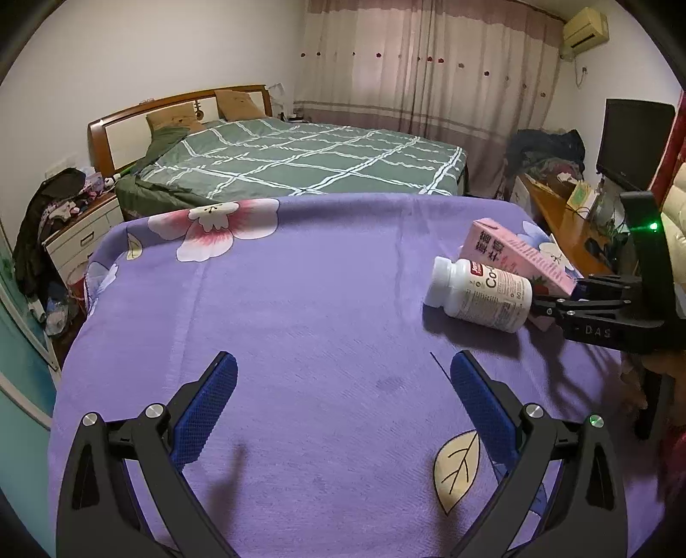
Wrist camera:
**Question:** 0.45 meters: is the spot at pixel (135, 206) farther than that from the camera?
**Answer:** Yes.

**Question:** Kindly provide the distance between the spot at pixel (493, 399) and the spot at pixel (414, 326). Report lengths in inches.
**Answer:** The straight-line distance between the spot at pixel (493, 399) and the spot at pixel (414, 326) is 4.8 inches.

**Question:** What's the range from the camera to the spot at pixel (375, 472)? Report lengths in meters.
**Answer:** The range from the camera to the spot at pixel (375, 472) is 0.114 meters.

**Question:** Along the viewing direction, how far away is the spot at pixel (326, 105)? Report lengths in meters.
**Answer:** The range from the camera to the spot at pixel (326, 105) is 2.675 meters.

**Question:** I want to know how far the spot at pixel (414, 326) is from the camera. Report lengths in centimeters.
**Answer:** The estimated depth of the spot at pixel (414, 326) from the camera is 19.5 centimeters.

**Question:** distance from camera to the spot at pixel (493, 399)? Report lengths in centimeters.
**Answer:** In camera coordinates, the spot at pixel (493, 399) has a depth of 7.2 centimeters.

